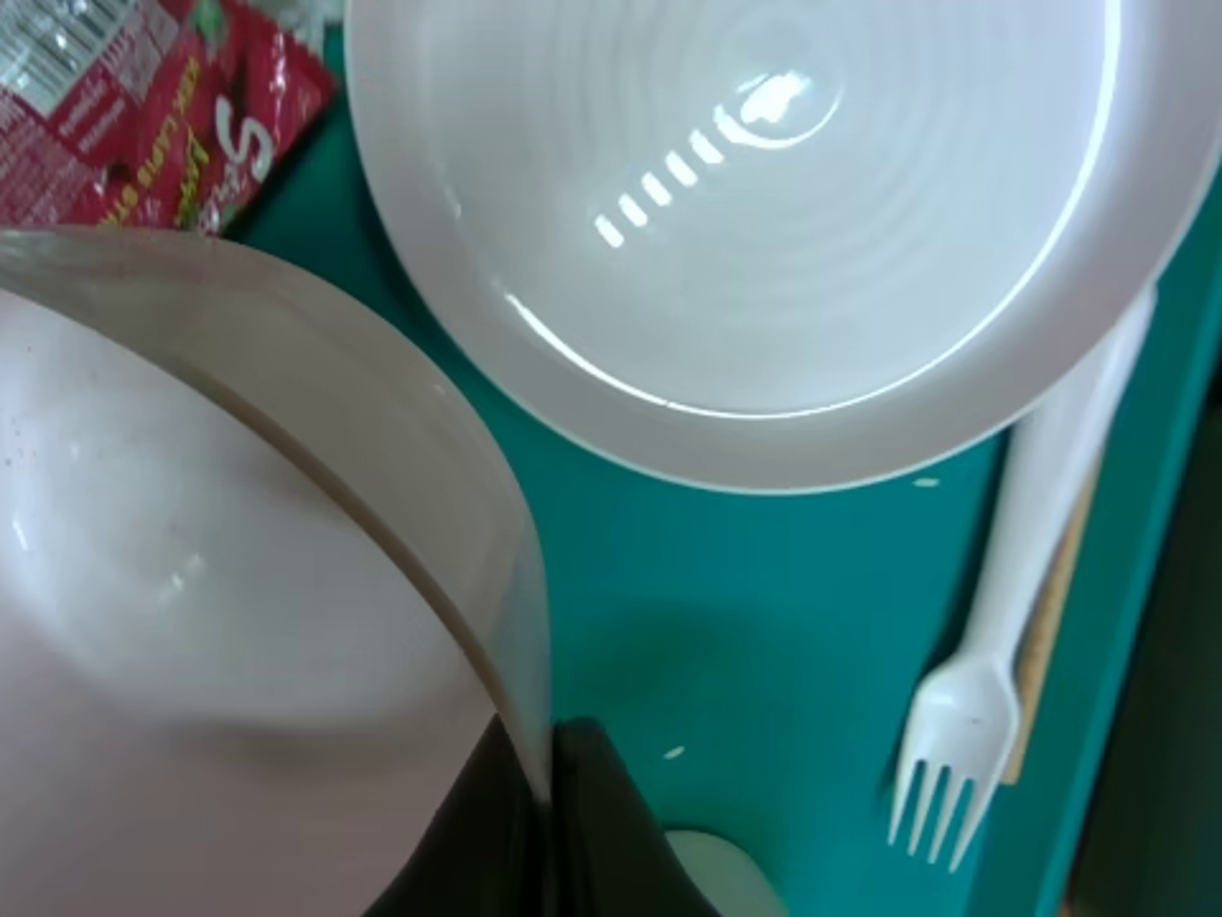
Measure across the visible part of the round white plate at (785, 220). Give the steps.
Actual span: about 16.7 cm
Edge pixels: (395, 245), (1174, 245)
Apparent span = 1174 - 395 = 779 px
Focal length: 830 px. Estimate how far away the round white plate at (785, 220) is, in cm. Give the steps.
Depth = focal length * actual span / apparent span = 830 * 16.7 / 779 = 17.8 cm
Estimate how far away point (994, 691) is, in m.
0.21
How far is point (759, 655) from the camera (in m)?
0.22
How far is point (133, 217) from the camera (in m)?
0.16
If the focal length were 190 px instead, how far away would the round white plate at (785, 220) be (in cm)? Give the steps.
Depth = focal length * actual span / apparent span = 190 * 16.7 / 779 = 4.1 cm
